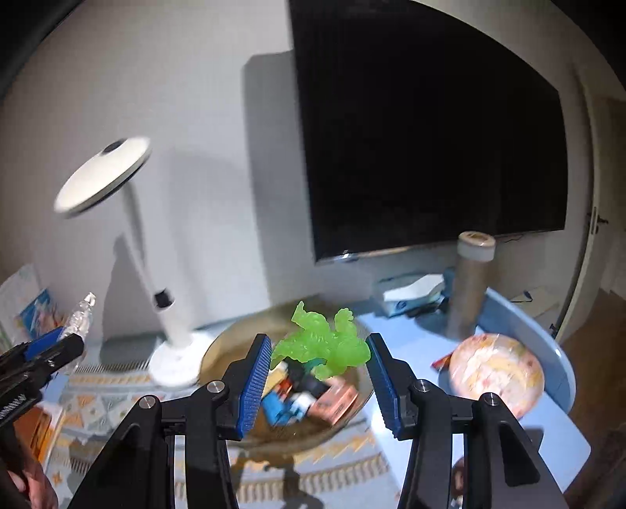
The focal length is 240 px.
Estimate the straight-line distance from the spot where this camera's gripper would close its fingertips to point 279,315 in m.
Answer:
0.320

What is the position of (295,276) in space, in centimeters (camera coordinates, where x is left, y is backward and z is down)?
(4.1, -51.1, -0.2)

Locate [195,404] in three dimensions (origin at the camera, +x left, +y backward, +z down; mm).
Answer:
(39, -64, 42)

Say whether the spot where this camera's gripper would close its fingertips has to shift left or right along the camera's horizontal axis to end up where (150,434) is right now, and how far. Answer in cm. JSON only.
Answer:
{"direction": "left", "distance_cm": 5.1}

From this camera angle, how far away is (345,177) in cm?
34.2

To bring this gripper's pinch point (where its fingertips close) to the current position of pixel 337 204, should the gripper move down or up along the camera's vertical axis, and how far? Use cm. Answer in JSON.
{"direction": "up", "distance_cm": 14.9}

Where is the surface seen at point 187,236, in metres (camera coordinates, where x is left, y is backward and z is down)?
(0.253, -0.425, -0.081)

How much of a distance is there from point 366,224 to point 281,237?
17.4 centimetres

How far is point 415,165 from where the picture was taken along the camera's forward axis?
34.9 centimetres

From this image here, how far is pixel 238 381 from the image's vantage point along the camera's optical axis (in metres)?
0.081

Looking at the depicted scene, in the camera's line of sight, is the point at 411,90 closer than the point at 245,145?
Yes

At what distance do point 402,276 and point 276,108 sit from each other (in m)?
0.448

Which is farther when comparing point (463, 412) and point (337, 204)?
point (337, 204)

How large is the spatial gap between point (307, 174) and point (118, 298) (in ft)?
1.693

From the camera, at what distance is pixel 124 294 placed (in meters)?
0.437

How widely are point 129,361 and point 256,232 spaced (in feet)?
1.411

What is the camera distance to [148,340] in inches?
18.90

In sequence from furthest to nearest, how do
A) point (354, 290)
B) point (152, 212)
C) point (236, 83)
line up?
1. point (354, 290)
2. point (152, 212)
3. point (236, 83)

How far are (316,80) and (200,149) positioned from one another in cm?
23.9

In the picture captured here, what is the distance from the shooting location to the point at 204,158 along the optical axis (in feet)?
1.217

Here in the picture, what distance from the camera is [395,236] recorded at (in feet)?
1.304

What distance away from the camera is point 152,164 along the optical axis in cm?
34.7

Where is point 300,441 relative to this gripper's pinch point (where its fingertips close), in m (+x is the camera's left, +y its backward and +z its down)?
(0.022, -0.145, 0.186)

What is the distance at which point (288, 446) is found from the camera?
0.879ft

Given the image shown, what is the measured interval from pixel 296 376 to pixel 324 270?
242 mm

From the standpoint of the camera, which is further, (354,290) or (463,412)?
(354,290)

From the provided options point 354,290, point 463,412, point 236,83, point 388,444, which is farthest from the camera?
point 354,290
